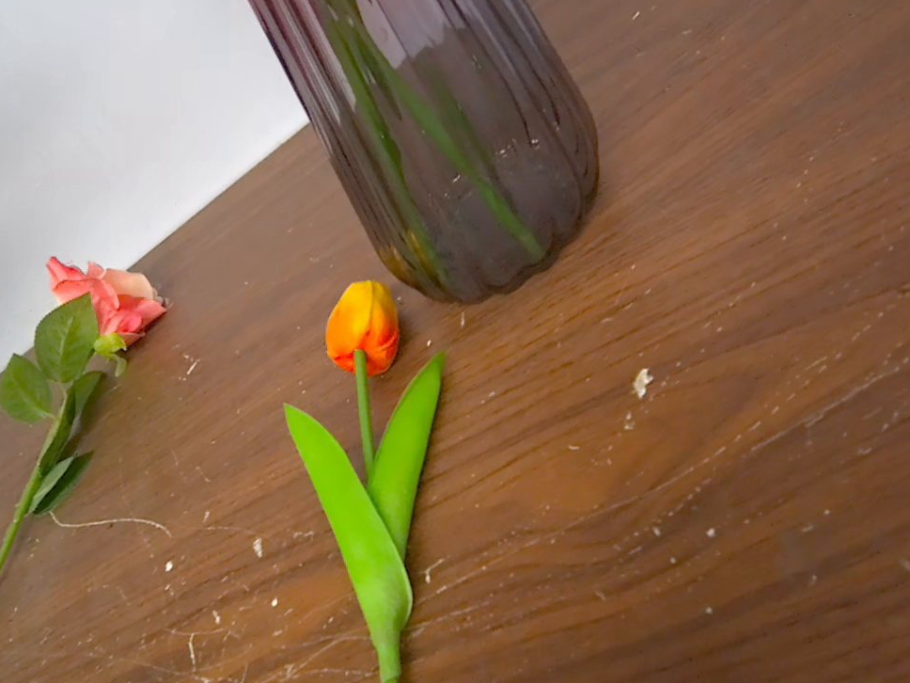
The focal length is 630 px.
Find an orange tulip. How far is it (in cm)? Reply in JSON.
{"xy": [366, 320], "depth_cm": 28.0}
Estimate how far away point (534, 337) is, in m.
0.25
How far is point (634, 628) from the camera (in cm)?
17.3
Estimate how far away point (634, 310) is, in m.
0.23
